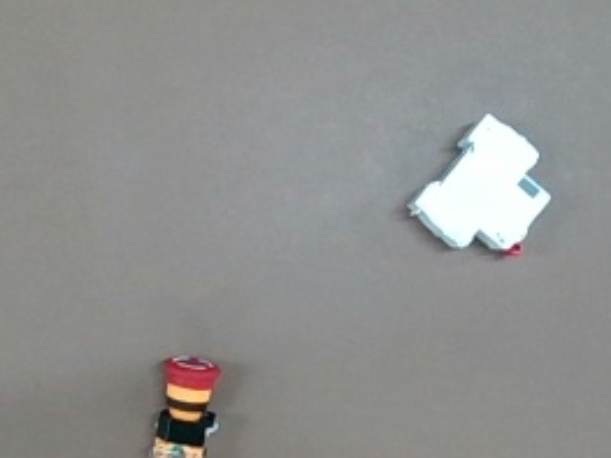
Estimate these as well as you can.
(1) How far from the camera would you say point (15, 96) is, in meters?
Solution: 0.604 meters.
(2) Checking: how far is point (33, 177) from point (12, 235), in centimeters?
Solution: 4.1 centimeters.
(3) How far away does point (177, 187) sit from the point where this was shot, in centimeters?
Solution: 60.7 centimeters.
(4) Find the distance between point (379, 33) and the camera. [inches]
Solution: 24.2 inches.
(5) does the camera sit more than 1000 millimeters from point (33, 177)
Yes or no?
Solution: No.
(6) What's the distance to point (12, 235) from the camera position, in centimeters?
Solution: 60.2 centimeters.
